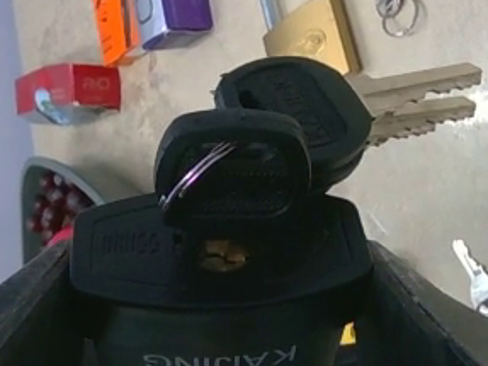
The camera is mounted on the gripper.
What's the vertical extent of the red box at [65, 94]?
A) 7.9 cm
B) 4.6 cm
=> B
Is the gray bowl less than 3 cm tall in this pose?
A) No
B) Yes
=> A
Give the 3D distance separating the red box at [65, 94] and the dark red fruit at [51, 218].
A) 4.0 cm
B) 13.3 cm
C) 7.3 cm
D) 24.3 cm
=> B
